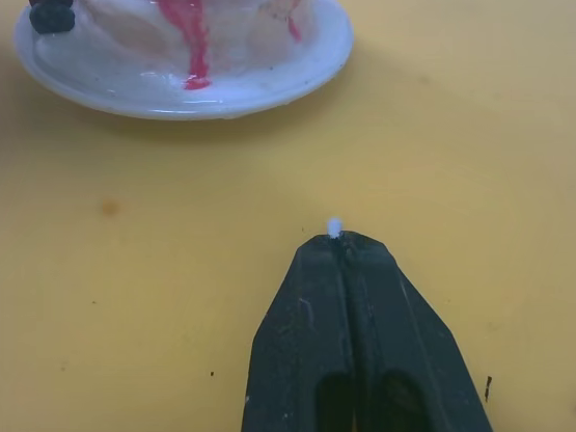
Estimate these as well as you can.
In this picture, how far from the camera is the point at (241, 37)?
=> 4.9 inches
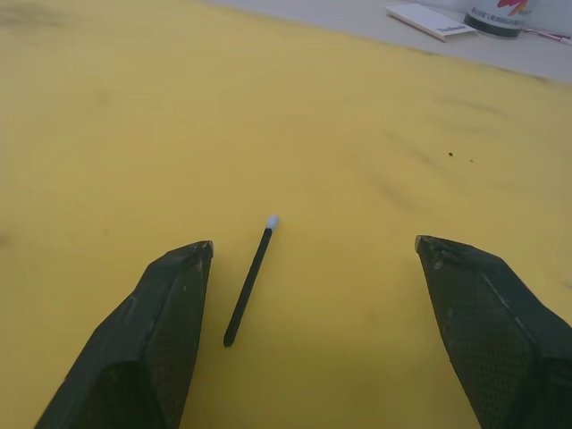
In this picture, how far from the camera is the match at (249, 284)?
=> 4.3 inches
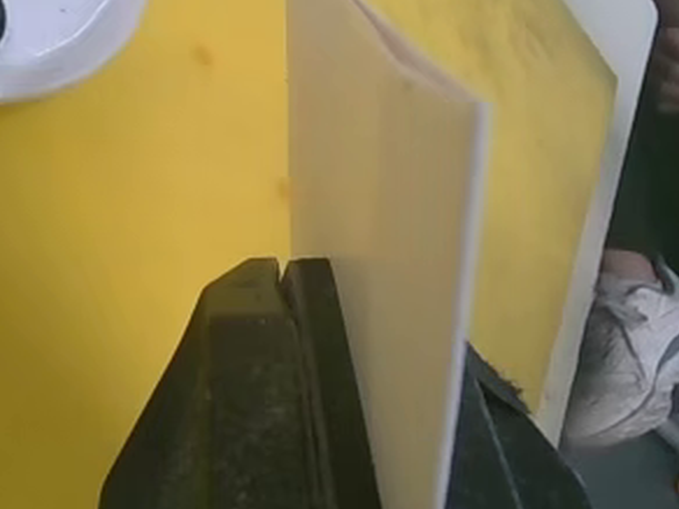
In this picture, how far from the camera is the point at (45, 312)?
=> 5.6 inches
